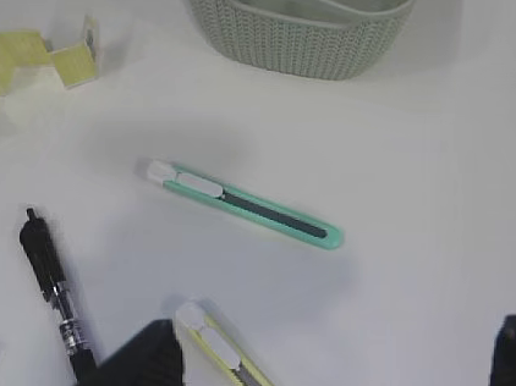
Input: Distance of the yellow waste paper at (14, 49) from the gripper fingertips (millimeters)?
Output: Roughly 356 mm.
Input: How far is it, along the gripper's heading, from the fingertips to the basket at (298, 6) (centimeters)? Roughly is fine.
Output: Roughly 27 cm.
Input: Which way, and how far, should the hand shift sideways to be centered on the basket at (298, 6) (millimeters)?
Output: Left 16 mm.
